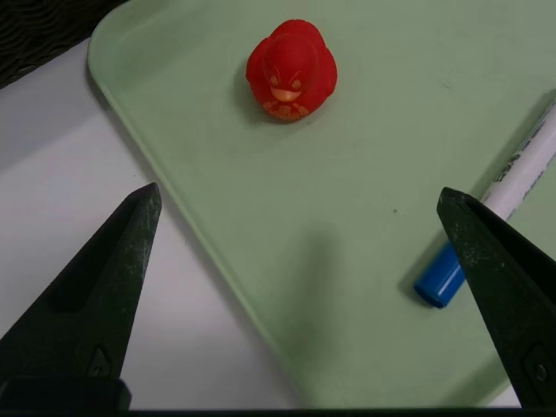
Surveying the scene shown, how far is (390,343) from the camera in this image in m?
0.171

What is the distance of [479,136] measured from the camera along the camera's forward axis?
20.1 cm

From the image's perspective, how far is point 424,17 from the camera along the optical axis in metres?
0.222

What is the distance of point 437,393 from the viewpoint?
0.166m

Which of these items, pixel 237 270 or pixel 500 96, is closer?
pixel 237 270

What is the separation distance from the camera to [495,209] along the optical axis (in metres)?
0.175

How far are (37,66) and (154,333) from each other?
0.167 meters

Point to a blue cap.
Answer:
(443, 275)

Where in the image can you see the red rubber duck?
[292, 70]

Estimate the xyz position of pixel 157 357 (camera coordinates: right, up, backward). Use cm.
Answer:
(-5.6, -6.9, -17.1)

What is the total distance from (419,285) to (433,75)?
0.120m

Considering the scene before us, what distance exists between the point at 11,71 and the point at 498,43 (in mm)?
276

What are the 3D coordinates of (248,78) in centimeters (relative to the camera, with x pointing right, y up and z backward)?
(-1.5, 6.7, -19.3)

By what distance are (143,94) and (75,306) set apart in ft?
0.523

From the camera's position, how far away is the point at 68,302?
0.248ft

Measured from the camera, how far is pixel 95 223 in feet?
0.618

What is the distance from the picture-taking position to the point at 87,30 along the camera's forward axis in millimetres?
212

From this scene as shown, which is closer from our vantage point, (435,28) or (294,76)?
(294,76)

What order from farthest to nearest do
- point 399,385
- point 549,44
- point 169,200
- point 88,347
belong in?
point 549,44 → point 169,200 → point 399,385 → point 88,347
